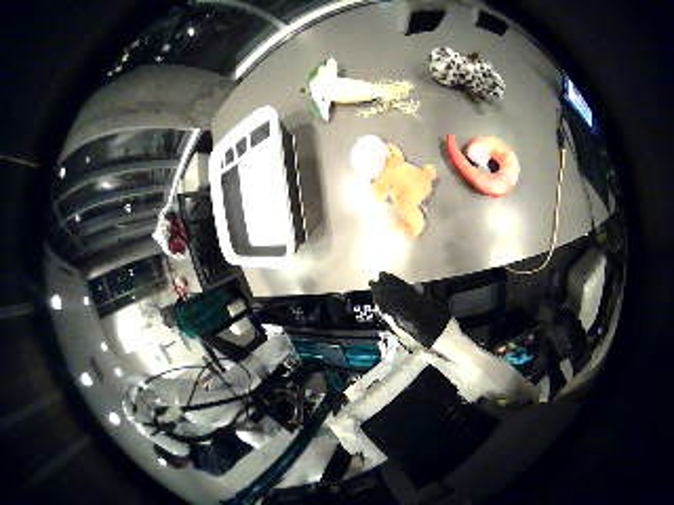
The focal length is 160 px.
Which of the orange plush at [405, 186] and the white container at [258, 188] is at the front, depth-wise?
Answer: orange plush
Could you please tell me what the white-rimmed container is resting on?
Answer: The white-rimmed container is resting on the grey tabletop.
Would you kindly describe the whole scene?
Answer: This is a round, fisheye view of a grey table holding a white-rimmed container and several soft-looking objects, including orange, pale and spotted ones. Robotic equipment and cables can be seen below the table. The surrounding room is fairly dark, with bright lights and reflections.
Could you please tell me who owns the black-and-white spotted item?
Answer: I'm sorry, but the photo doesn't show who owns it.
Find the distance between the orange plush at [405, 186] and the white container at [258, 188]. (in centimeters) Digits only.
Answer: 43.2
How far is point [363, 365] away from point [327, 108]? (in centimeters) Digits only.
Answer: 69.9
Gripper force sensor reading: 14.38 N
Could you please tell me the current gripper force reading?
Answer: The gripper force sensor reads 14.38 N.
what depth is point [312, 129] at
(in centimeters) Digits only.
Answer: 35.3
